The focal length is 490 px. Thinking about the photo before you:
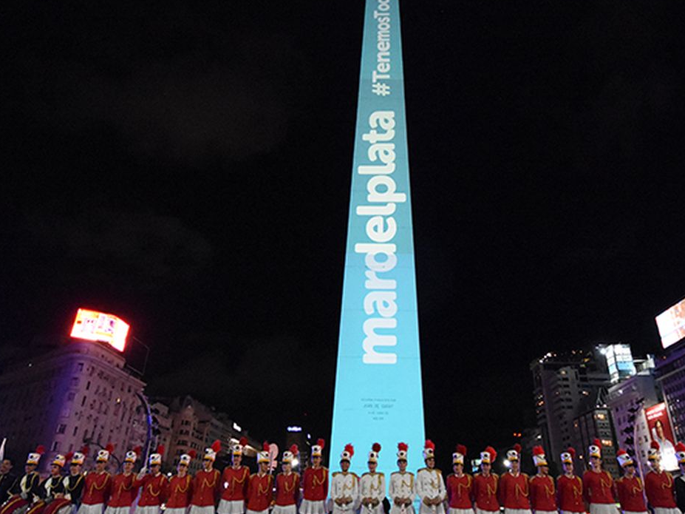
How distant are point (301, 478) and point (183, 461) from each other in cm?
231

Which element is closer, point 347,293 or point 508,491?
point 508,491

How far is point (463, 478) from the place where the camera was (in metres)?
8.63

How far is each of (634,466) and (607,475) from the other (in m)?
0.91

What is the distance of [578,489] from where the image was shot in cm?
851

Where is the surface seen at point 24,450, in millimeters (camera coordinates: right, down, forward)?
(-43125, 26483, 68924)

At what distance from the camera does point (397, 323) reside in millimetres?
15648

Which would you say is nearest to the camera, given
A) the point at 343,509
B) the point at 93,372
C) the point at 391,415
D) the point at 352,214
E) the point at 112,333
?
the point at 343,509

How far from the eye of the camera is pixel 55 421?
224 ft

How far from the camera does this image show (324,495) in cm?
884

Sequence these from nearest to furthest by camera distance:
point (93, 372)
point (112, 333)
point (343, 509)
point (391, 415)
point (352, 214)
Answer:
point (343, 509) < point (391, 415) < point (352, 214) < point (112, 333) < point (93, 372)

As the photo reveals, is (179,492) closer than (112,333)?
Yes

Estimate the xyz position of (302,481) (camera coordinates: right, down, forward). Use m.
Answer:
(-0.70, 4.18, 9.03)

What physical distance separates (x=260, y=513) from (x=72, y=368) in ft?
248

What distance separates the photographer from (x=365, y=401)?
14692mm

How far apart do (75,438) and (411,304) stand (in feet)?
230

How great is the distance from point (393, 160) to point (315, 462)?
39.0 ft

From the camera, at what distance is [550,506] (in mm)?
8459

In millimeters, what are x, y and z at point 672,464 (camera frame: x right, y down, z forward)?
(53570, 33518, 75306)

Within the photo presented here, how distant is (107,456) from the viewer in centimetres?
974

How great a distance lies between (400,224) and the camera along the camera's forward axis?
56.0 ft

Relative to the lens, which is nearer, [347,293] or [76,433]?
[347,293]

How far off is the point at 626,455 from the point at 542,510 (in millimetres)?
2427
